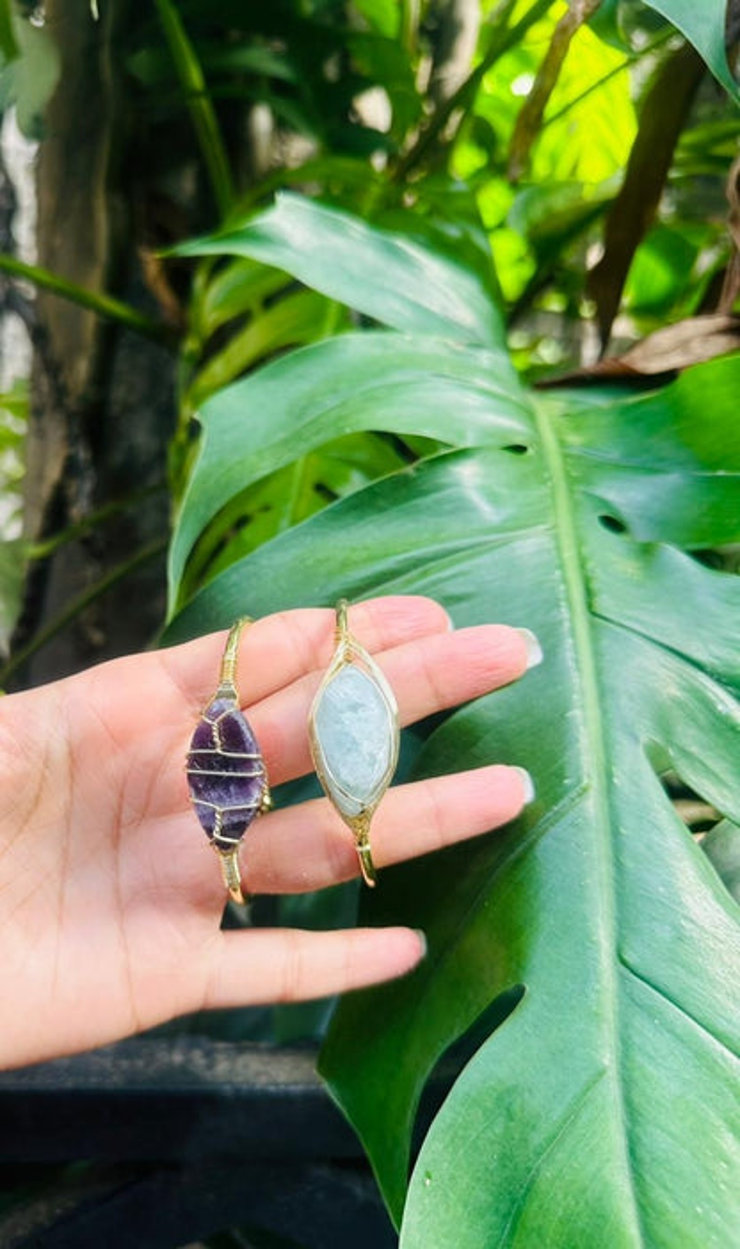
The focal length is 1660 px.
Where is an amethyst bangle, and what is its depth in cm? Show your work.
Pixel: (228, 771)
Endpoints: (232, 628), (235, 899)
Apparent size = √((235 - 232)² + (899 - 628)²) = 271 px
Actual size ≈ 6.2 cm
Distance = focal length · actual size / apparent size = 1660 · 6.2 / 271 = 38.0 cm
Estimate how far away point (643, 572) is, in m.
0.414
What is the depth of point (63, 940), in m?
0.399
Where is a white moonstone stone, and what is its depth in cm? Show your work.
Pixel: (354, 739)
Endpoints: (349, 664), (358, 813)
Apparent size = √((358 - 349)² + (813 - 664)²) = 149 px
Actual size ≈ 3.4 cm
Distance = focal length · actual size / apparent size = 1660 · 3.4 / 149 = 37.9 cm
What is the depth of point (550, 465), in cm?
44.8
